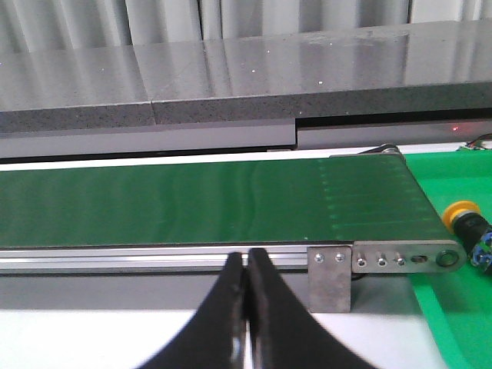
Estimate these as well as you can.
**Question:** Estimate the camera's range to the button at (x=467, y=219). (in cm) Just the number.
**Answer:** 35.2

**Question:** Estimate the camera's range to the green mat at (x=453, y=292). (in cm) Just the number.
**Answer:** 31.4

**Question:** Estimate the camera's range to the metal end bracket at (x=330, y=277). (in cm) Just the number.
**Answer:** 29.8

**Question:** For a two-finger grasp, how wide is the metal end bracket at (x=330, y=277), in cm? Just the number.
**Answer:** 3.3

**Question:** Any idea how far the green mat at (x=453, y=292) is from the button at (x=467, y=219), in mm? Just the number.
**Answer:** 75

